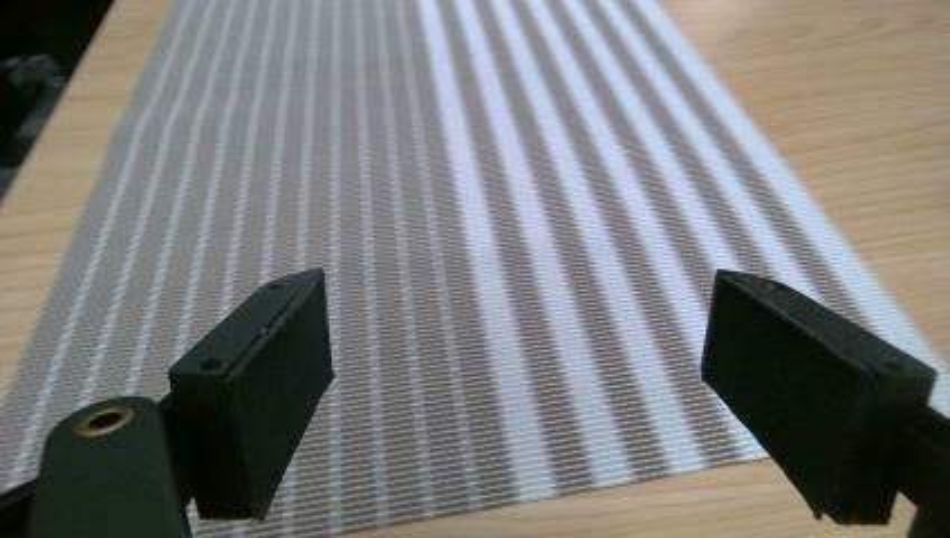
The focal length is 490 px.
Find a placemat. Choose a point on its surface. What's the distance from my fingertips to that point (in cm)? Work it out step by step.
Where the fingertips would meet: pixel (516, 301), depth ≈ 11.4 cm
Placemat: pixel (449, 225), depth ≈ 19.4 cm
Forward = object depth - fingertip depth = 19.4 - 11.4 = 8.0 cm
Right of the fingertips ≈ -2.0 cm
Down from the fingertips ≈ -2.5 cm
Total distance = √(forward² + right² + down²) = √(8.0² + (-2.0)² + (-2.5)²) = 8.6 cm
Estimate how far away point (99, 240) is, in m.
0.186
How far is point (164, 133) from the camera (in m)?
0.223
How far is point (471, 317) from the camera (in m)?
0.170
